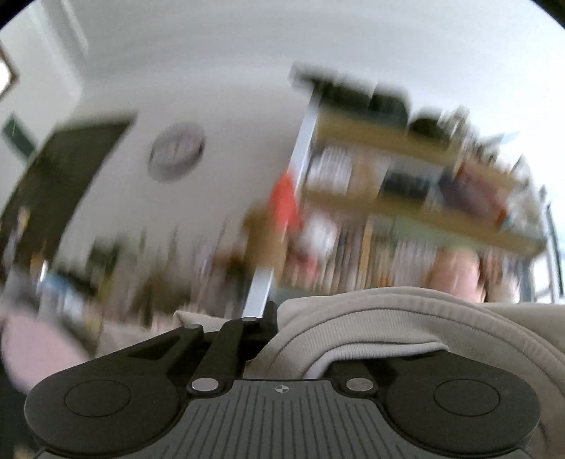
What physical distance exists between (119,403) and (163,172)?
1.378 metres

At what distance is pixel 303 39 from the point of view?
49.13 inches

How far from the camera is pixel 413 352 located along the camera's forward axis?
0.071 m

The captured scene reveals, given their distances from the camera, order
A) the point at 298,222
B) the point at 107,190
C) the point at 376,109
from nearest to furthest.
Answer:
the point at 298,222, the point at 376,109, the point at 107,190

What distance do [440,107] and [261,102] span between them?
1.107 meters

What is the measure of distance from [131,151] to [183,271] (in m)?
1.081

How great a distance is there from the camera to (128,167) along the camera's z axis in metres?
1.297

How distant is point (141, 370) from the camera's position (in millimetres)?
60

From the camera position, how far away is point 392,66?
122.1 cm

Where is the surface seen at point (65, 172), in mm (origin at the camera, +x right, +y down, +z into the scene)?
(-1600, -521, 1395)

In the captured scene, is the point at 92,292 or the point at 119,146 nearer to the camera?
the point at 92,292

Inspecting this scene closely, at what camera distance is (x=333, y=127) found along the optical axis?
856 mm

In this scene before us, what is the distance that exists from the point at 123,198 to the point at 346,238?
3.694 ft

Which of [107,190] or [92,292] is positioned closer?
[92,292]

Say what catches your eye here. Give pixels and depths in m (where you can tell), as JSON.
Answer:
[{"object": "ribbed hem", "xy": [388, 328]}, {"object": "wall clock", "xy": [176, 151], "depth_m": 1.283}, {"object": "dark door", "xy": [52, 183]}, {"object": "tall bookshelf", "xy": [405, 212], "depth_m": 0.684}]

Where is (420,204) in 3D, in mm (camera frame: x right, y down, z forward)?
(390, -112, 682)

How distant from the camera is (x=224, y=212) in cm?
107.1

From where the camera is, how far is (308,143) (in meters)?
0.787
